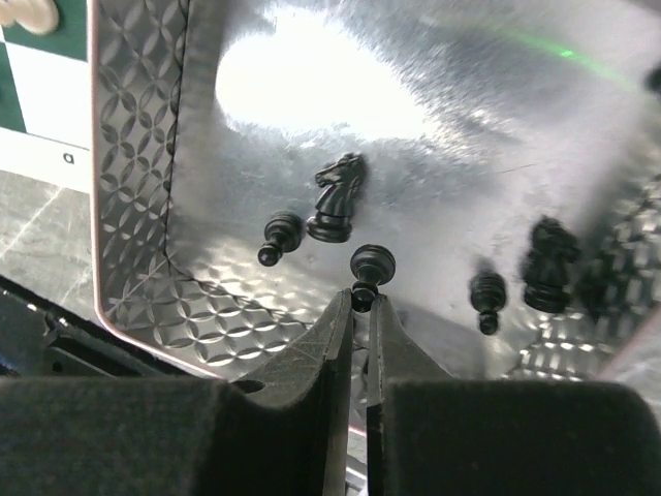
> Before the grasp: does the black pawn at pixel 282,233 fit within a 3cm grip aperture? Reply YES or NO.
YES
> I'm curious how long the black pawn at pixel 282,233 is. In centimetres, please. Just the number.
2.3
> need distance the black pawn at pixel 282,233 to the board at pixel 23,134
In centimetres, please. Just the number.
12.3
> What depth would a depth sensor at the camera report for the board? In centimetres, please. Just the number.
19.1
